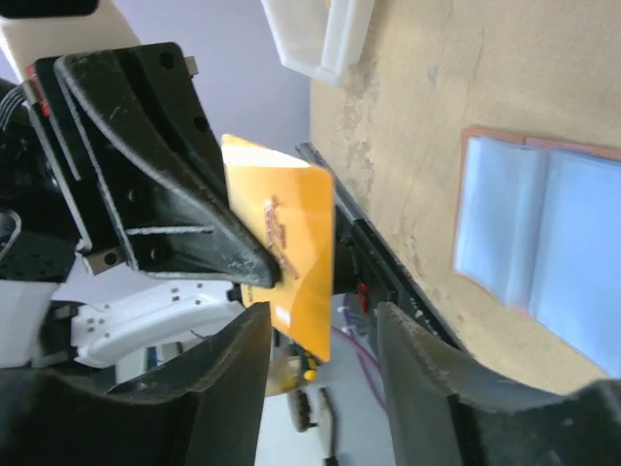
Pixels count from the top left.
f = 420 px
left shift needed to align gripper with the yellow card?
Yes.
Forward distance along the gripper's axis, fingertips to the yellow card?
0.031 m forward.
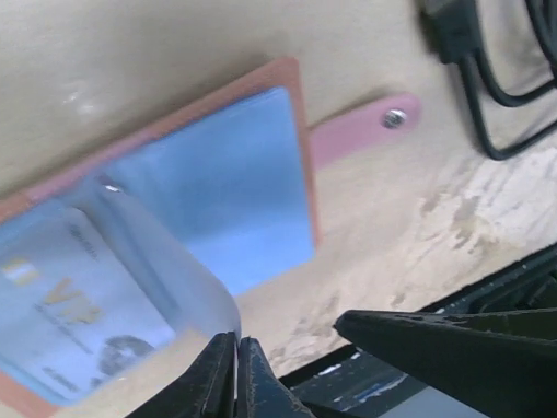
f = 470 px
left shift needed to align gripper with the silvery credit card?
Yes.
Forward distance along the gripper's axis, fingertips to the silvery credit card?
0.023 m forward.
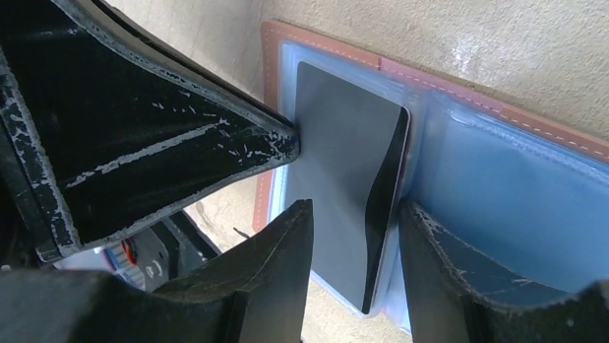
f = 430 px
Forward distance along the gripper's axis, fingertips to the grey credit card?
0.019 m forward.
